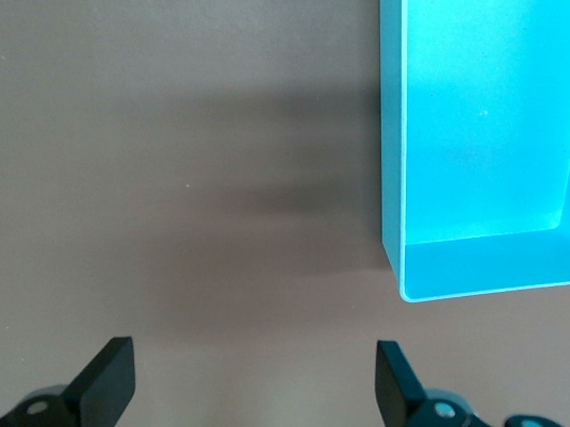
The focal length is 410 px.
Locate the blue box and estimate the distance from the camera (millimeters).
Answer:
(487, 103), 442 millimeters

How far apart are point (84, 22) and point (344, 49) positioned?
0.26 meters

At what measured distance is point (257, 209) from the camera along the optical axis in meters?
0.47

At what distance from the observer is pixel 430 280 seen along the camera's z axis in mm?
431

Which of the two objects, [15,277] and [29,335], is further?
[29,335]

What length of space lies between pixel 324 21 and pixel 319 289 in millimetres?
308

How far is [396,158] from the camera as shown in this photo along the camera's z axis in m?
0.37

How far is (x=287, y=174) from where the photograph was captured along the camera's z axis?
0.46 m

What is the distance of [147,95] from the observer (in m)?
0.42

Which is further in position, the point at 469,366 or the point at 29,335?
the point at 469,366

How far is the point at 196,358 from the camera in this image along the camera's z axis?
54.9 cm

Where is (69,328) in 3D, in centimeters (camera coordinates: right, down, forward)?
(-27.2, 14.5, 52.3)

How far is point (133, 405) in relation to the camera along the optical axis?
22.60 inches

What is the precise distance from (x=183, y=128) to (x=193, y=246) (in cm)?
14.0

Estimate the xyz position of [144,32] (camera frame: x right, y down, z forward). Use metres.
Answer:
(-0.139, -0.179, 0.400)

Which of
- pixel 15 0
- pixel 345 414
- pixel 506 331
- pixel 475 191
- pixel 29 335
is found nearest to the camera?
pixel 15 0

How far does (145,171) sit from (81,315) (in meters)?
0.21

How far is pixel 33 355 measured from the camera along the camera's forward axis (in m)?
0.54
